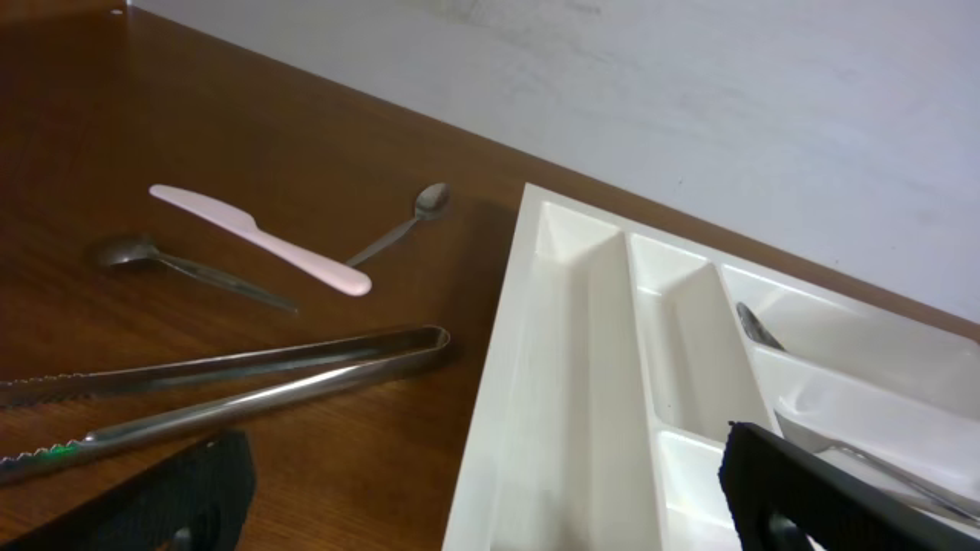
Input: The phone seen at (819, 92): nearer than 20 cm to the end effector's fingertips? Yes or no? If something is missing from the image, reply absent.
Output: absent
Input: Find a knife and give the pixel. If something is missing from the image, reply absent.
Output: (261, 238)
